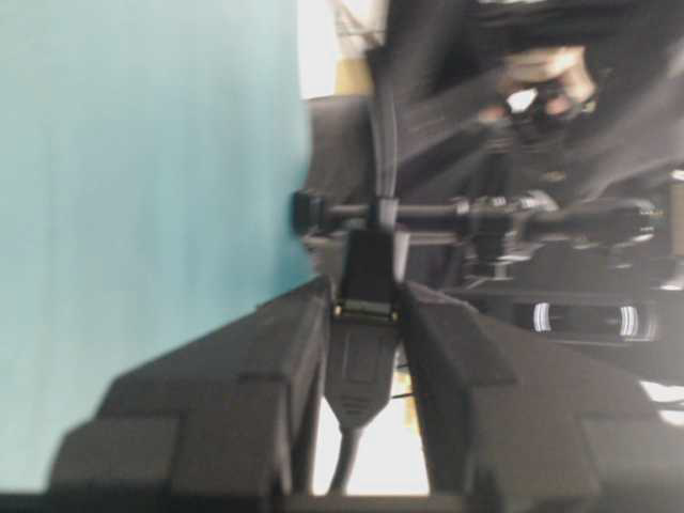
The spot at 113,326 is at a depth of 32 cm.
Of the spot at 51,310 and the spot at 188,226, the shallower in depth is the spot at 51,310.
Measured from the camera, the farther of the spot at 246,248 and the spot at 261,343 is the spot at 246,248.
The spot at 40,210 and the spot at 51,310 sit about 4 cm from each other.
The spot at 128,117 is farther from the camera than the spot at 40,210 by 6 cm.
The real-world distance between the spot at 261,343 and the spot at 188,226 is approximately 29 cm.
distance from the spot at 113,326 to the spot at 246,248 is roughly 14 cm
